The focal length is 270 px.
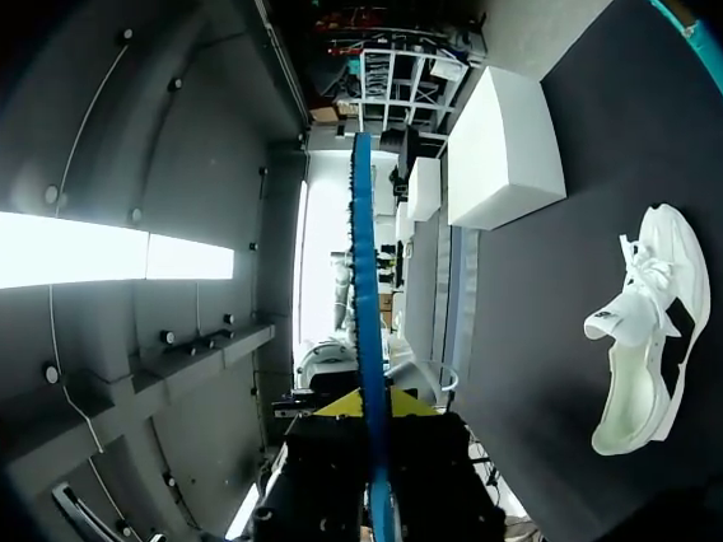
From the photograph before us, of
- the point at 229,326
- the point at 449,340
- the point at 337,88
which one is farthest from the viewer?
the point at 229,326

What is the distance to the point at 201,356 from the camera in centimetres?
257.1

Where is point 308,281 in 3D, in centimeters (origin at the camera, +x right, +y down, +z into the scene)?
(-97.7, 19.3, 488.0)

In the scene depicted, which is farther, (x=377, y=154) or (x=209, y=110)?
(x=377, y=154)

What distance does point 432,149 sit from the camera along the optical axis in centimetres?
366.8

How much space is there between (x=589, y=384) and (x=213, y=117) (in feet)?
13.68

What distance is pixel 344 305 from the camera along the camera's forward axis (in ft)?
5.44

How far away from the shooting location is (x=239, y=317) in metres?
4.25

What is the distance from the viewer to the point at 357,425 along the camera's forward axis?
0.237 feet

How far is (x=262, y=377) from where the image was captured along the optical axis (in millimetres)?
4621

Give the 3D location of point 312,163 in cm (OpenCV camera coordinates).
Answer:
(-98.1, -212.5, 492.3)

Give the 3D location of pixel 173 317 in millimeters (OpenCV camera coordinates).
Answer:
(-2220, 494, 2546)

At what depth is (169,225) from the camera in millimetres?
2440

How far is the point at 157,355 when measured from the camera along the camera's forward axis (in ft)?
7.18

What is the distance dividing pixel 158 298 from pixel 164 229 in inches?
29.50

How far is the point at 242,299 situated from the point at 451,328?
405.8 centimetres

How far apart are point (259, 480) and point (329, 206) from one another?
16.496 feet

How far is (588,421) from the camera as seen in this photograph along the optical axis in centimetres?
25.9

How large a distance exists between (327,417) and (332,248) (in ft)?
15.81

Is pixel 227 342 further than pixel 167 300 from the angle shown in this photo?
Yes

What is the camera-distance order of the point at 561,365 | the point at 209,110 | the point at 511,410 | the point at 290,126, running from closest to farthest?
the point at 561,365 → the point at 511,410 → the point at 209,110 → the point at 290,126

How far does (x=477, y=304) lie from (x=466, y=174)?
0.45m

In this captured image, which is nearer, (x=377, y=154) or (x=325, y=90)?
(x=325, y=90)
